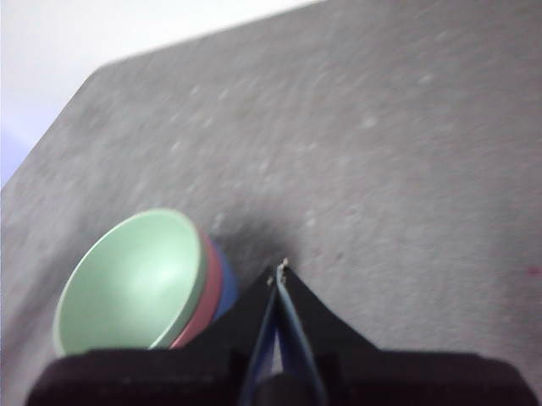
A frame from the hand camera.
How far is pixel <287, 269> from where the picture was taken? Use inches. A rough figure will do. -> The camera is 5 in from pixel <287, 269>.
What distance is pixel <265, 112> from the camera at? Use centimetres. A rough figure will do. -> Close to 57 cm.
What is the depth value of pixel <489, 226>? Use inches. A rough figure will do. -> It's 13 in away.
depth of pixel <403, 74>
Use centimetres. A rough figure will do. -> 49 cm or so.
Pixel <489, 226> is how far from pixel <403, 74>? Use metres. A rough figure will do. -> ~0.24 m
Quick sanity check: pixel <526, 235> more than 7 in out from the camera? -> Yes
